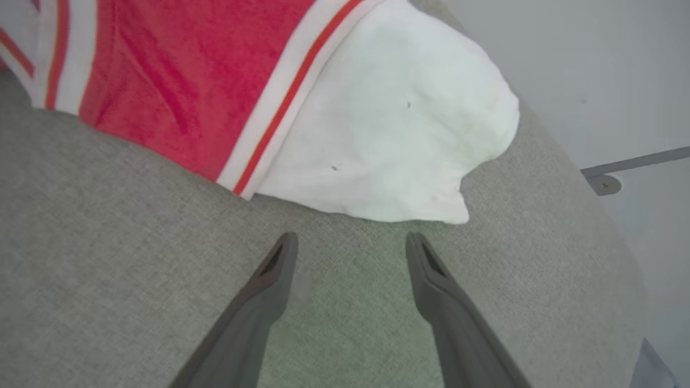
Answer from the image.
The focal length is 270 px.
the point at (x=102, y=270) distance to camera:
11.4 cm.
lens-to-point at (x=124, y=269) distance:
11.6 cm.
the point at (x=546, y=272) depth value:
19.6 cm.
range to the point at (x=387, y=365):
14.6 cm.
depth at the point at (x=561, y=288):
20.0 cm.
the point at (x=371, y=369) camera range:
14.4 cm.
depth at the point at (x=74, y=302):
11.0 cm.
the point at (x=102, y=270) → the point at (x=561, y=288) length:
29.3 cm.
